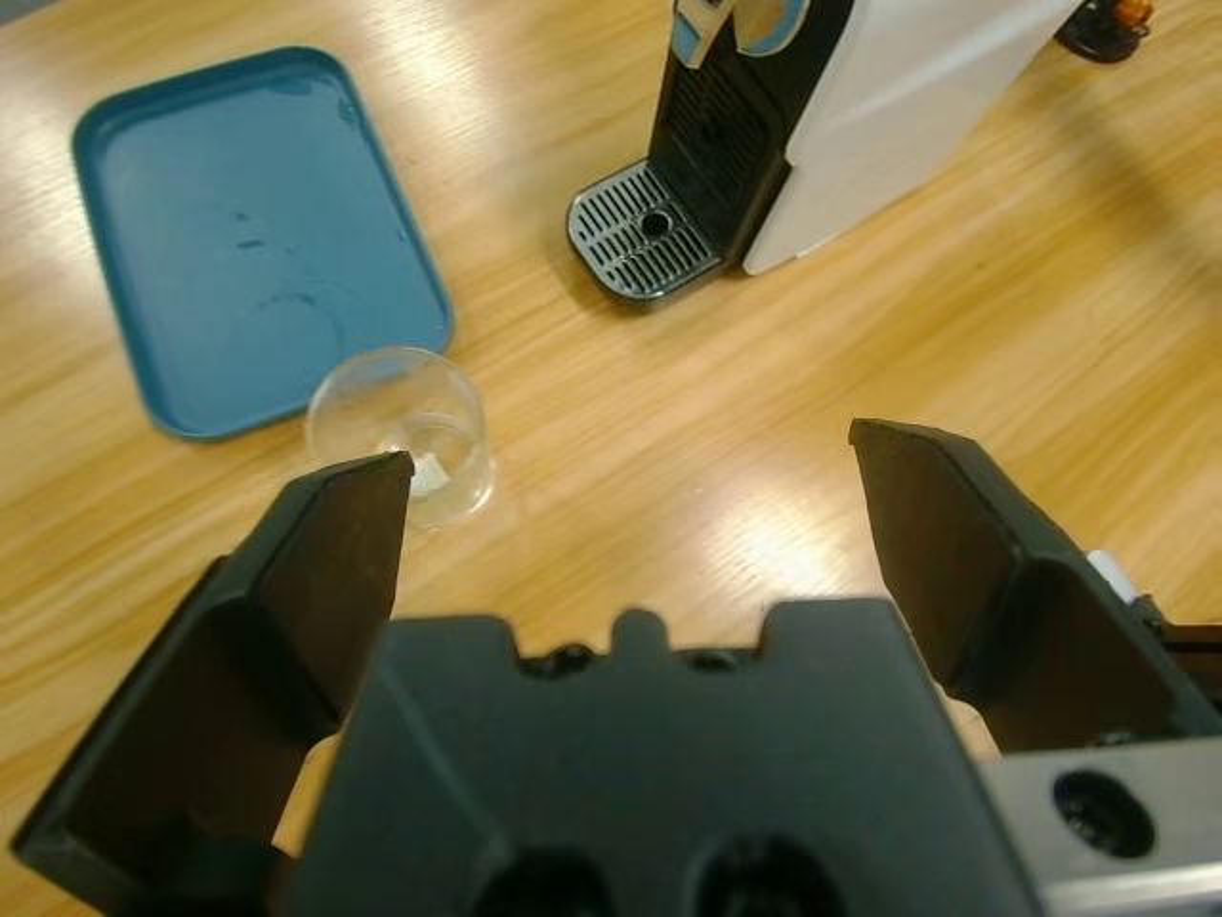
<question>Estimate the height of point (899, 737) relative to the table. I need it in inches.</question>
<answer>11.1</answer>
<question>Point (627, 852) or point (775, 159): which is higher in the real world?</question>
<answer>point (627, 852)</answer>
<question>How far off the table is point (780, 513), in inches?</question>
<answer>0.0</answer>
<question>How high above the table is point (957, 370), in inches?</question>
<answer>0.0</answer>
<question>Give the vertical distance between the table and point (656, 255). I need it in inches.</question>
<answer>0.9</answer>
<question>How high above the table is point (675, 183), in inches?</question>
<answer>1.3</answer>
